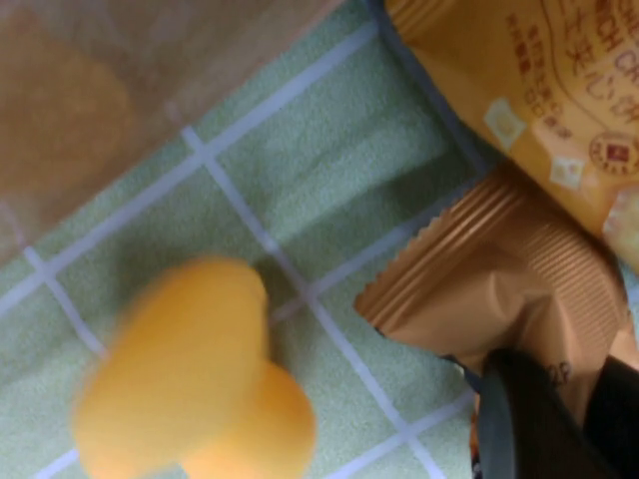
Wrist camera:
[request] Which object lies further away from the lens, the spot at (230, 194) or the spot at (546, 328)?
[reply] The spot at (230, 194).
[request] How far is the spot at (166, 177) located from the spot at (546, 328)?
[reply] ~83 millimeters.
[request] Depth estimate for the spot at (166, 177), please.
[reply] ~132 millimeters.
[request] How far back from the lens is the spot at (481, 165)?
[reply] ~125 millimeters.
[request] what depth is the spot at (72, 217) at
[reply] ~135 millimeters.
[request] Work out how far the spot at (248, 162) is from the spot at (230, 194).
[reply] ~8 millimeters.
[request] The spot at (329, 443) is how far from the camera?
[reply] ~138 millimeters.
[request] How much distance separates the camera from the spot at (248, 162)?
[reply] ~130 millimeters.
